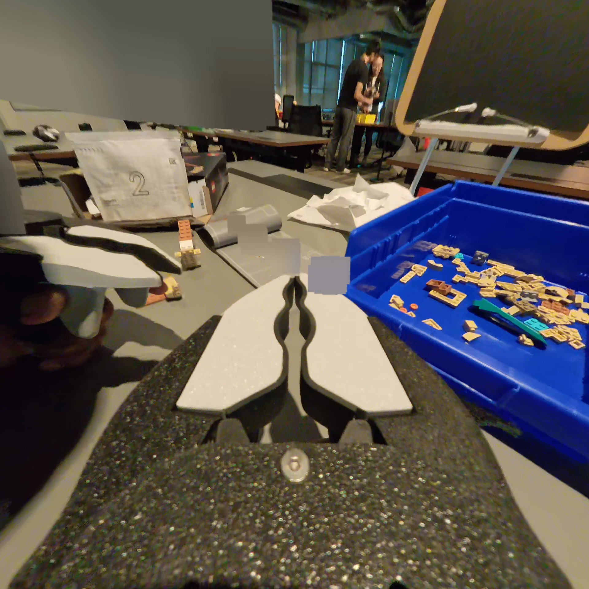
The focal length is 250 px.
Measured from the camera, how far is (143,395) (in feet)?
0.22

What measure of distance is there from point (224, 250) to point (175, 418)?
339mm

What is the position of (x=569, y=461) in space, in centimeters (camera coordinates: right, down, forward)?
(18.4, 11.2, 16.5)

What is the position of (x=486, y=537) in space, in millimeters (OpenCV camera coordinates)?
(32, 40, 41)

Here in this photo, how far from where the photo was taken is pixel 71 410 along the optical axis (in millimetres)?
185

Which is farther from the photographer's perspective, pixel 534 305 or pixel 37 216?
pixel 534 305

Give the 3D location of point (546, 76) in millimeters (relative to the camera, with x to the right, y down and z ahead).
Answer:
(365, -316, 358)

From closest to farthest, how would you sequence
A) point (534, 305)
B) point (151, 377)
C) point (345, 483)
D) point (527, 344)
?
point (345, 483)
point (151, 377)
point (527, 344)
point (534, 305)

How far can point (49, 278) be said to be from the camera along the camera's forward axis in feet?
0.44

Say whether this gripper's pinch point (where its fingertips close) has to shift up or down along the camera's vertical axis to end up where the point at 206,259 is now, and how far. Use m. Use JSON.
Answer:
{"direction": "up", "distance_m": 0.041}

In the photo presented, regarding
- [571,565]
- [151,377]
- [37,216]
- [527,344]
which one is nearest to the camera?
[151,377]

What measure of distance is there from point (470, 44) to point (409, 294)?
469mm

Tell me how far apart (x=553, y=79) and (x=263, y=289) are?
547 millimetres

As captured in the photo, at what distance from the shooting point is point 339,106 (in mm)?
3758

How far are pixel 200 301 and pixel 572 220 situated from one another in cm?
46.0

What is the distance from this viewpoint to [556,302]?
285 millimetres

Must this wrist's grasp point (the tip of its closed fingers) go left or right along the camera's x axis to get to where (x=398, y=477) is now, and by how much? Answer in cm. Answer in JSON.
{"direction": "right", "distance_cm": 2.0}

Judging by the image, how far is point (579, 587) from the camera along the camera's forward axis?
0.399 feet

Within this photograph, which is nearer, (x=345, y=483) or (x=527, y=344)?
(x=345, y=483)

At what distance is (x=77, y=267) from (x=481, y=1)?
2.252 feet

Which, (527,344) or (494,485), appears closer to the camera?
(494,485)

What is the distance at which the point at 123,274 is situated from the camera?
14.4cm

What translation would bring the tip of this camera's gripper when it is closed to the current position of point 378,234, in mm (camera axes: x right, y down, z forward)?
(81, -48, 93)

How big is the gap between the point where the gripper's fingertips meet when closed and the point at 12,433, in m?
0.23

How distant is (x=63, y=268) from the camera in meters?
0.13

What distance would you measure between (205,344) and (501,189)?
42.8 centimetres

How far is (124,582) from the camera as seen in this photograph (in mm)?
37
